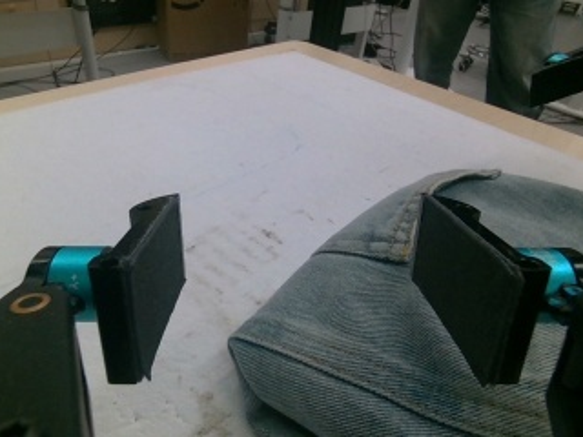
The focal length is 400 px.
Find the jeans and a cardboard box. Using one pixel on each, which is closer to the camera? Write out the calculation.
Jeans: pixel (436, 22), depth ≈ 132.9 cm
Cardboard box: pixel (201, 24), depth ≈ 242.2 cm
Compare the depths: 132.9 < 242.2
Closer: jeans
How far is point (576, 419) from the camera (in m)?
0.063
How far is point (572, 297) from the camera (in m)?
0.068
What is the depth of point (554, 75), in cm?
22.2
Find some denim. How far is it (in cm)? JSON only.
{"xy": [354, 368], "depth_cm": 13.2}
